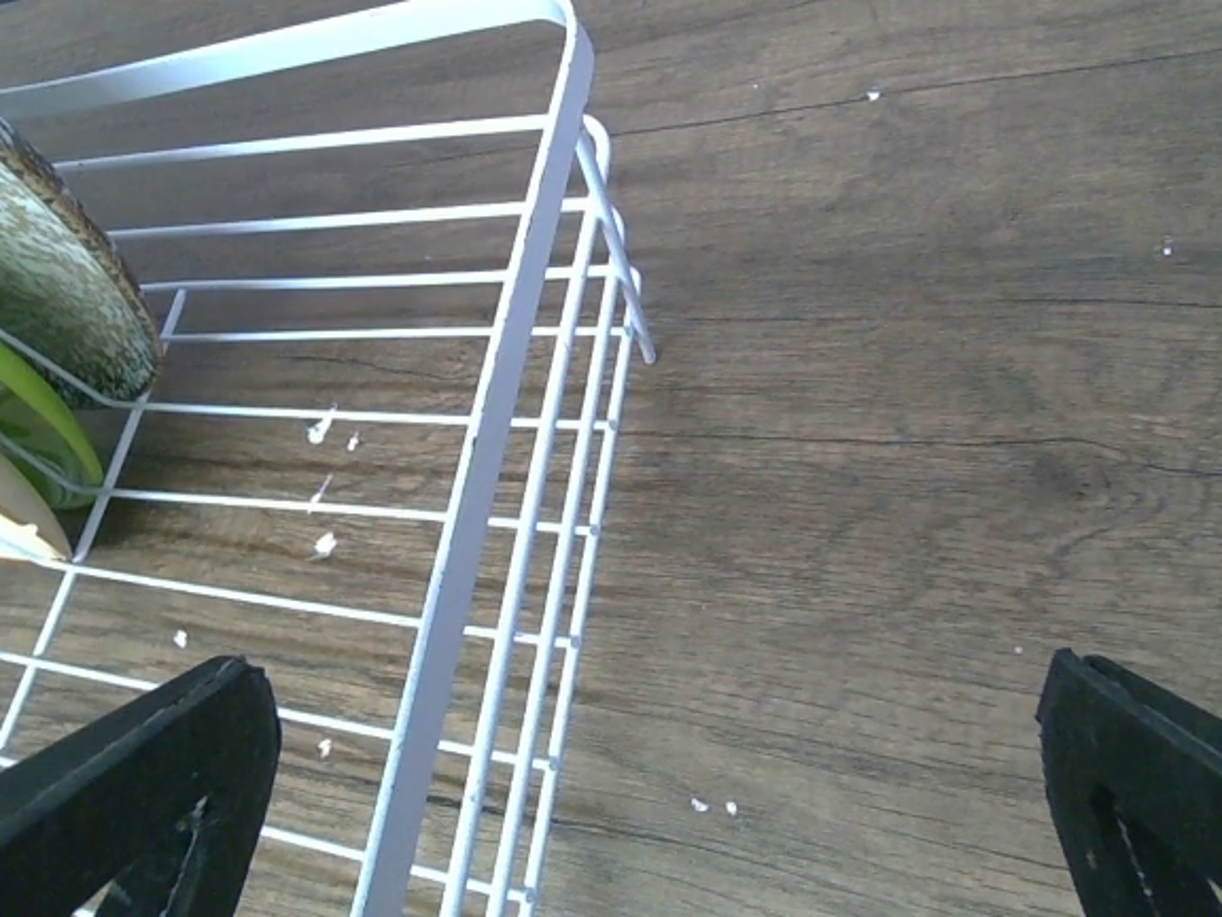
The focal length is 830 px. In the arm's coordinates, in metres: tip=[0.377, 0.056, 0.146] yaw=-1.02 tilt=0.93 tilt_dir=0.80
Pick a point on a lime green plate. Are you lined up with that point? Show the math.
Lime green plate: pixel (13, 398)
Spot straight below the gripper: (814, 761)
Error right in the picture ≈ -0.229 m
Error up in the picture ≈ 0.102 m
Picture right, in the arm's axes = (cos(yaw), sin(yaw)) = (cos(-1.02), sin(-1.02)) = (0.523, -0.852)
Picture up, in the arm's axes = (-sin(yaw), cos(yaw)) = (0.852, 0.523)
Move = error right · picture right + error up · picture up = -0.229 · (0.523, -0.852) + 0.102 · (0.852, 0.523) = (-0.033, 0.248) m
Target = tip + move = (0.377, 0.056) + (-0.033, 0.248) = (0.344, 0.304) m
Distance to move = √((-0.033)² + 0.248²) = 0.250 m
Lined up (within 0.02 m)? 0.250 ≥ 0.02, so no
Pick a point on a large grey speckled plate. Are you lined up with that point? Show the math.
Large grey speckled plate: pixel (49, 279)
Spot straight below the gripper: (814, 761)
Error right in the picture ≈ -0.219 m
Error up in the picture ≈ 0.138 m
Picture right, in the arm's axes = (cos(yaw), sin(yaw)) = (cos(-1.02), sin(-1.02)) = (0.523, -0.852)
Picture up, in the arm's axes = (-sin(yaw), cos(yaw)) = (0.852, 0.523)
Move = error right · picture right + error up · picture up = -0.219 · (0.523, -0.852) + 0.138 · (0.852, 0.523) = (0.003, 0.259) m
Target = tip + move = (0.377, 0.056) + (0.003, 0.259) = (0.380, 0.315) m
Distance to move = √(0.003² + 0.259²) = 0.259 m
Lined up (within 0.02 m)? 0.259 ≥ 0.02, so no
